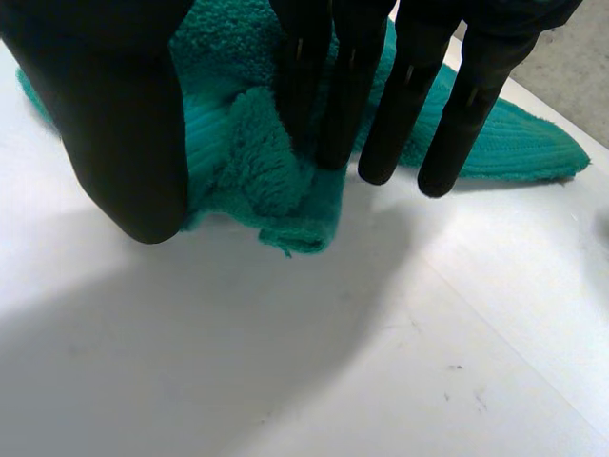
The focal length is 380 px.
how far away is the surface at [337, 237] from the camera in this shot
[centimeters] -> The surface at [337, 237] sits about 14.8 centimeters away.
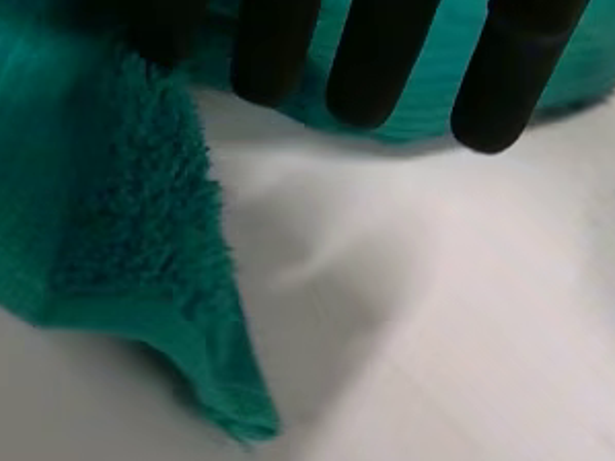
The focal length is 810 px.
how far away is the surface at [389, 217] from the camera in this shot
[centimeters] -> The surface at [389, 217] sits about 23.4 centimeters away.
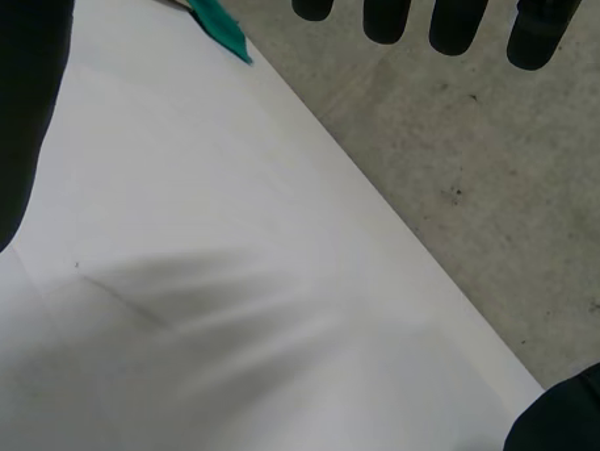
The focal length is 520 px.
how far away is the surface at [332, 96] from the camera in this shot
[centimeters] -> The surface at [332, 96] sits about 72.9 centimeters away.
